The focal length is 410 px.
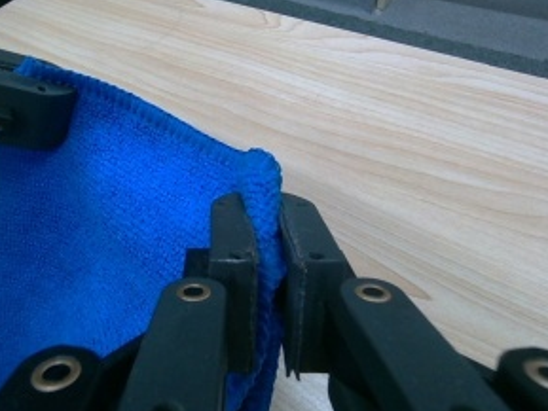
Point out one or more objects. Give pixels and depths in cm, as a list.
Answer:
- cloth [109,237]: 11.0 cm

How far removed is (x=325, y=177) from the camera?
0.834ft

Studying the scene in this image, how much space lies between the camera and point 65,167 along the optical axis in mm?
121

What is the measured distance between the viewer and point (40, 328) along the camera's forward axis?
0.356 ft

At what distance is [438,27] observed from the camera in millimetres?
1306

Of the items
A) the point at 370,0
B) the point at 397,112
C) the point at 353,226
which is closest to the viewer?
the point at 353,226

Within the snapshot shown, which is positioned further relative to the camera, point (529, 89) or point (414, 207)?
point (529, 89)

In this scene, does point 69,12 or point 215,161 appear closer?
point 215,161

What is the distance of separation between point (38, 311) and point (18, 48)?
355mm

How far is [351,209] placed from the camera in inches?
9.43

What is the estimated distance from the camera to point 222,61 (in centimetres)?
32.8

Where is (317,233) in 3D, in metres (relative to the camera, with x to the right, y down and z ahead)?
(0.008, 0.006, 0.085)

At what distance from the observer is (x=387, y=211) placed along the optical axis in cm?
23.8

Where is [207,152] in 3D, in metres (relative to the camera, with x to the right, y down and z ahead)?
(-0.018, -0.014, 0.109)

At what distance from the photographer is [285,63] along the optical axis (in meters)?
0.32

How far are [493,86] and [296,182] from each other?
0.15m

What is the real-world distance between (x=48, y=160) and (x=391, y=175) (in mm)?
191

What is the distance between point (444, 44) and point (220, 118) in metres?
1.18
